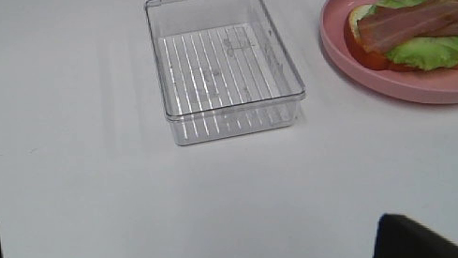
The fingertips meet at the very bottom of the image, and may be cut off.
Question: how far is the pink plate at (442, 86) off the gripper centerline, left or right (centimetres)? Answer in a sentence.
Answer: It comes to 26.5 cm to the right.

